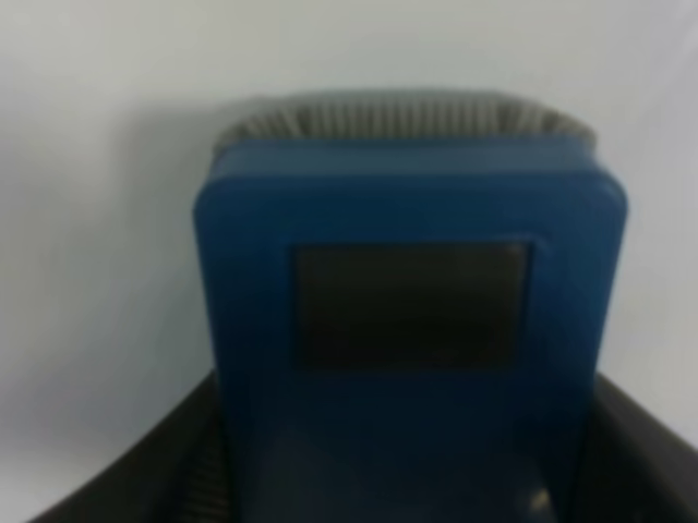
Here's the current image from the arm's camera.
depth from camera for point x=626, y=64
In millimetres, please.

Approximately 103 mm

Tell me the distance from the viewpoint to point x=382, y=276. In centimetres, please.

Approximately 8.7 cm

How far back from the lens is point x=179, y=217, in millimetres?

Approximately 113 mm

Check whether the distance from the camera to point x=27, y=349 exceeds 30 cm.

No

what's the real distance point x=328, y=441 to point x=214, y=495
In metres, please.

Approximately 0.018 m

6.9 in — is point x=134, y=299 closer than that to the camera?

Yes

